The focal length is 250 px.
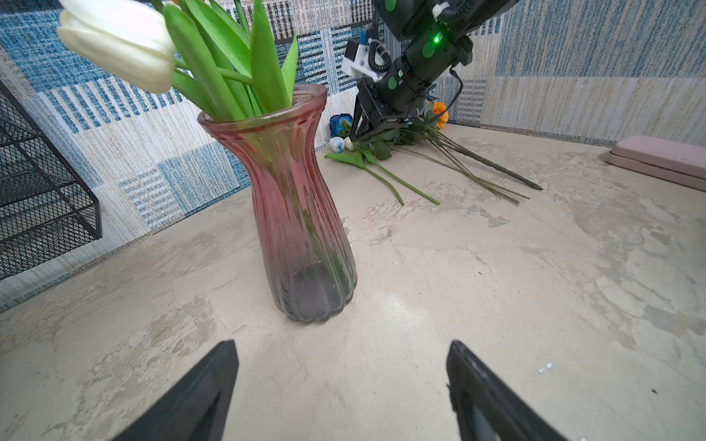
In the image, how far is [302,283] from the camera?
0.247 m

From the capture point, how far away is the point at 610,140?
497mm

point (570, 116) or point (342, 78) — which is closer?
point (570, 116)

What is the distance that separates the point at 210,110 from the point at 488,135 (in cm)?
61.3

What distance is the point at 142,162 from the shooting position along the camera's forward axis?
471 millimetres

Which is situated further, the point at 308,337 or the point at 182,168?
the point at 182,168

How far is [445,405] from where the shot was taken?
0.205 m

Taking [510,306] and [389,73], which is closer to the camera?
[510,306]

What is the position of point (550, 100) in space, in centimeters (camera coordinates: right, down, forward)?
(46.5, -23.1, 54.0)

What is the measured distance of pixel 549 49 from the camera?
1.661 ft

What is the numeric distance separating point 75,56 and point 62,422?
0.459 meters

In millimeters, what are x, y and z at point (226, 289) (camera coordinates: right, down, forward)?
(-156, 99, 343)

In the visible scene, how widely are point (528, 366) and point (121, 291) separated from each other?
1.703 feet

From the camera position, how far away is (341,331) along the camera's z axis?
0.268 metres

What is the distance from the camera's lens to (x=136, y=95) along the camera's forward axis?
0.437 metres

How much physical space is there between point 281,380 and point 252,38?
0.264 m

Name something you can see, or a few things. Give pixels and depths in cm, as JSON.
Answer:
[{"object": "loose flowers", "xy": [420, 153], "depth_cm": 56.5}, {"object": "vase", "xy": [302, 229], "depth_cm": 22.2}]

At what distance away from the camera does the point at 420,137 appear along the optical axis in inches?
23.17
